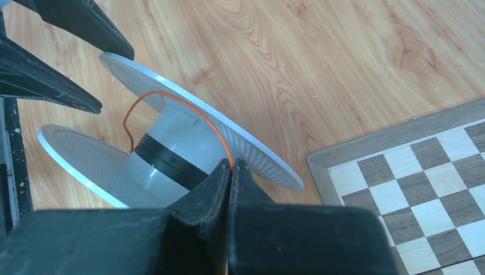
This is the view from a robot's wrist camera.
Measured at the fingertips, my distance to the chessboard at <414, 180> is 223 mm.
